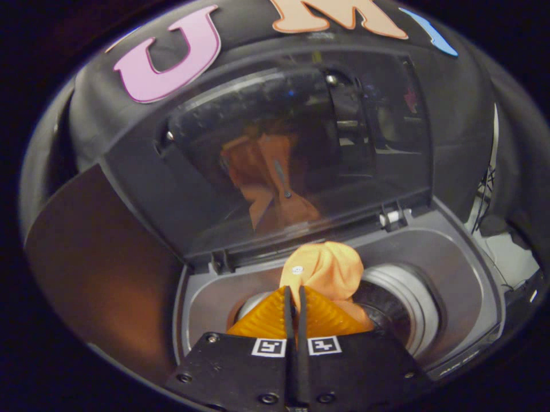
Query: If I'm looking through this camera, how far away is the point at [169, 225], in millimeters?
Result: 230mm
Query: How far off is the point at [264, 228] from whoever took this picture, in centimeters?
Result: 24.5cm
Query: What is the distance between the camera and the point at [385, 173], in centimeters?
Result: 20.2cm
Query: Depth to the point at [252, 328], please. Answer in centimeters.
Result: 8.0cm
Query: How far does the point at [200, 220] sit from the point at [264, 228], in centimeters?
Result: 8.6cm
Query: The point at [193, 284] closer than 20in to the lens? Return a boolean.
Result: true
